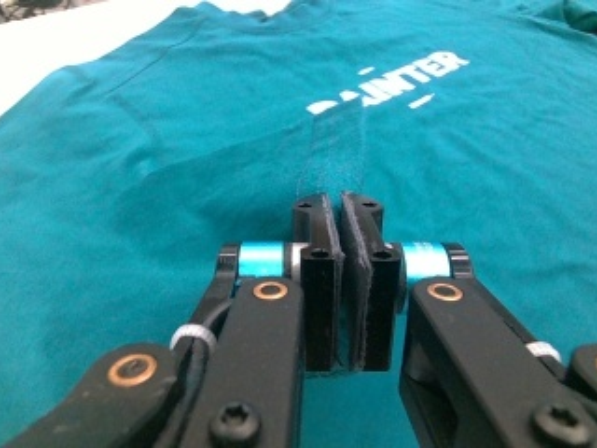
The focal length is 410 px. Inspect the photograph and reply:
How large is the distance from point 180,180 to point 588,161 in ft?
0.765

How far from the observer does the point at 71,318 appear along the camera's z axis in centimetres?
15.7

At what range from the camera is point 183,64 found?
276 millimetres

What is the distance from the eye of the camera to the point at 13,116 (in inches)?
9.51

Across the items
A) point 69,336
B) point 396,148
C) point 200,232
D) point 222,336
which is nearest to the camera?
point 222,336

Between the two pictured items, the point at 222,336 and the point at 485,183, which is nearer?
the point at 222,336

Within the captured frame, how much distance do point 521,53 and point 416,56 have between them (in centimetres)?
8.7

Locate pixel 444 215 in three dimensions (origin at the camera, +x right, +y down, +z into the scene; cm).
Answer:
(7.4, -0.4, 20.4)

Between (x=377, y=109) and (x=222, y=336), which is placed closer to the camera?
(x=222, y=336)

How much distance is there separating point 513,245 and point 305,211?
13.0 cm

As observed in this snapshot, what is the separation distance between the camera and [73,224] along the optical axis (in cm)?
18.8

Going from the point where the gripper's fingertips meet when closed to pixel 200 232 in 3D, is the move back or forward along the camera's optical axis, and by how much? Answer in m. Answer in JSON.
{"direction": "forward", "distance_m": 0.075}

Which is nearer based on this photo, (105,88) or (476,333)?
(476,333)

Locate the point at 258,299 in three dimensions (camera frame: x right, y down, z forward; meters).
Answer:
(-0.007, 0.013, 0.072)

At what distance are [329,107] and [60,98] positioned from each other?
6.71 inches

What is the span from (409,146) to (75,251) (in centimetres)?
18.3

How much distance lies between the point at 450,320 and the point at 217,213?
0.469ft

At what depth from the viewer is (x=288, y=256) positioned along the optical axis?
91 millimetres

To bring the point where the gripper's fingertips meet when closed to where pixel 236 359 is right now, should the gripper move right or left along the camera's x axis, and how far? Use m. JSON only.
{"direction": "left", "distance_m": 0.019}

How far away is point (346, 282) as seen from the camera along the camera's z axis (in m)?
0.095

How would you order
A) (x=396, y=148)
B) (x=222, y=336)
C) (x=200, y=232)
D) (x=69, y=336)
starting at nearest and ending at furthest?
(x=222, y=336) → (x=69, y=336) → (x=200, y=232) → (x=396, y=148)

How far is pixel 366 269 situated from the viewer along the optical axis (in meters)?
0.084

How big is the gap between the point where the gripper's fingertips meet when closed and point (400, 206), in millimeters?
104

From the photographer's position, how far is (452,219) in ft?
0.664

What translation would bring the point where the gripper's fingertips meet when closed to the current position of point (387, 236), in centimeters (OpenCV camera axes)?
(3.2, -0.1, 8.1)

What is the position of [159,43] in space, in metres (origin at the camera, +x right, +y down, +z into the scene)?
(-0.103, -0.133, 0.296)

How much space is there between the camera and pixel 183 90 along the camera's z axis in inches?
10.08
